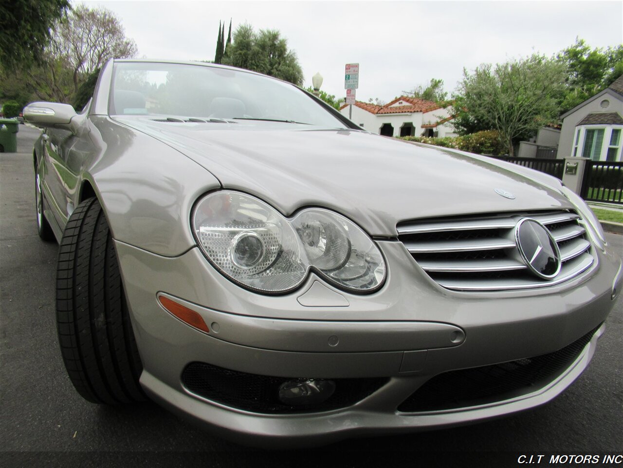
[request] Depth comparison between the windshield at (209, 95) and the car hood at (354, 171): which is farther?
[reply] The windshield.
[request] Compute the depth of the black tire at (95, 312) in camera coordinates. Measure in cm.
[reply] 164.0 centimeters.
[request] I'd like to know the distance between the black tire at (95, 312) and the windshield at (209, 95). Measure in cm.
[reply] 136.6 centimeters.
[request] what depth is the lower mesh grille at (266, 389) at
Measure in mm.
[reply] 1442 millimeters.
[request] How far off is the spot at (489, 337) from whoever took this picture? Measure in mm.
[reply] 1465 millimeters.
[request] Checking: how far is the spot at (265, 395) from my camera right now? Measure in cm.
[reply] 144.5 centimeters.
